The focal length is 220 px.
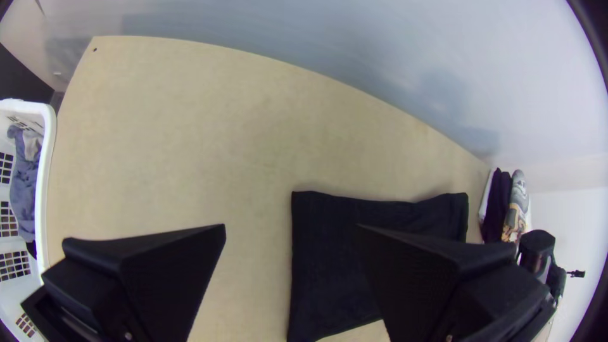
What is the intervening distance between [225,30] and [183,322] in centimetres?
45.6

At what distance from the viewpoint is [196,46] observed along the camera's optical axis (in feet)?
0.782

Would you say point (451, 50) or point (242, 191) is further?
point (451, 50)

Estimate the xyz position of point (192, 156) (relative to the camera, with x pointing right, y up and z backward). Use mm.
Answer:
(-110, 21, -231)

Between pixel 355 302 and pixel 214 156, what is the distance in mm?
282

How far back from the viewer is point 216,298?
8.83 inches

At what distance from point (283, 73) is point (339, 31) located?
0.166 metres

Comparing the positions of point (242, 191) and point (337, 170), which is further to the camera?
point (337, 170)

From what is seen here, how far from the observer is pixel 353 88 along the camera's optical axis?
308 mm

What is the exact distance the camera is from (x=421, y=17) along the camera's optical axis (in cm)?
23.6

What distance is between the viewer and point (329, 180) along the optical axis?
0.923 feet

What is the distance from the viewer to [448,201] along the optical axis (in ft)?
1.155

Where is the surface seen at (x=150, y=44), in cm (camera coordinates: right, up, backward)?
(-19.2, 18.2, -21.7)

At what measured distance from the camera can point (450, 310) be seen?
0.126 feet

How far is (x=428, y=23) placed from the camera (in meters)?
0.242

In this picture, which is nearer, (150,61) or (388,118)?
(150,61)

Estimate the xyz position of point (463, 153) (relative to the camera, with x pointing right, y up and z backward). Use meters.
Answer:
(0.425, 0.052, -0.406)

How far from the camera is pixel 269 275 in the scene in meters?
0.247

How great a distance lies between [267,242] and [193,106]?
18.5cm

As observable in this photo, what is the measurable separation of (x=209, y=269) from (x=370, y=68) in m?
0.475

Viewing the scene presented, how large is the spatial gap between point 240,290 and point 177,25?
0.486 metres
